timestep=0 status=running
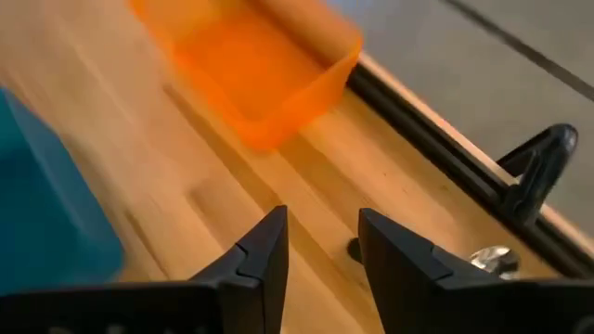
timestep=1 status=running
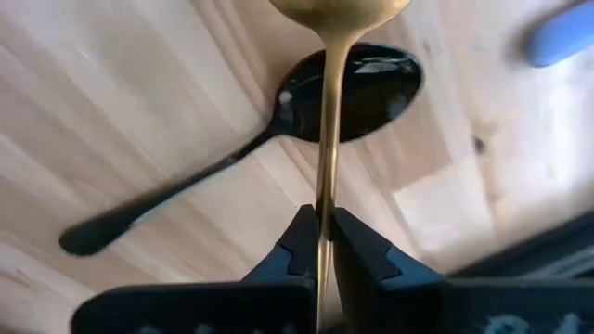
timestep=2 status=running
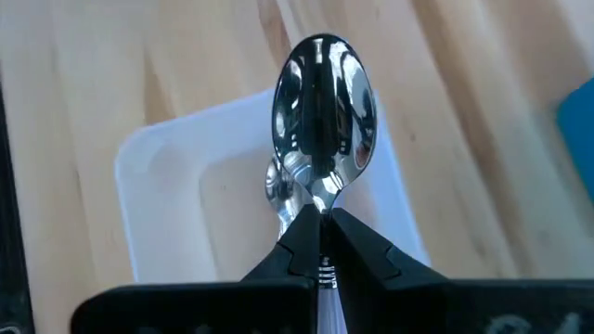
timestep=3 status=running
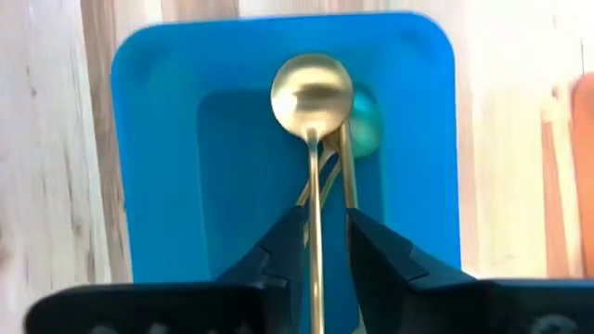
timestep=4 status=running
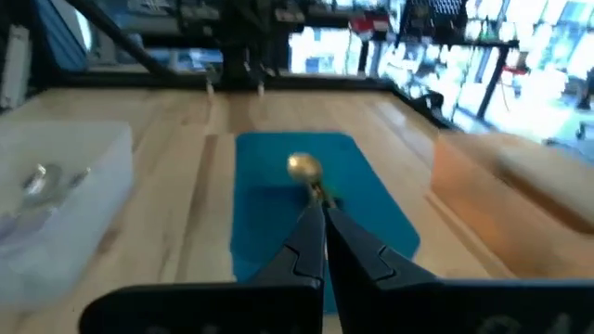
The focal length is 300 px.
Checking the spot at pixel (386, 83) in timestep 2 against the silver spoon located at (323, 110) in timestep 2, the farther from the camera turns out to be the spot at pixel (386, 83) in timestep 2.
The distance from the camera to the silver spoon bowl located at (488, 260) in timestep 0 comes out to 23.3 cm.
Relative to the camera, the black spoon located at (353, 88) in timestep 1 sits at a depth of 11.0 cm.
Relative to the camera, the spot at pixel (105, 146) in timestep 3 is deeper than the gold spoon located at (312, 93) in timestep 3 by 4.1 cm.
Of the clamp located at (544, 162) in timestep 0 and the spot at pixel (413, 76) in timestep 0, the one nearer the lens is the clamp located at (544, 162) in timestep 0.
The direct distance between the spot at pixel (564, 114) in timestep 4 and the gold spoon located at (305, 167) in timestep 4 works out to 433.7 cm.
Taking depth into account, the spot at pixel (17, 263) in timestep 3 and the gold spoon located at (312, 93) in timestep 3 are 19.0 cm apart.
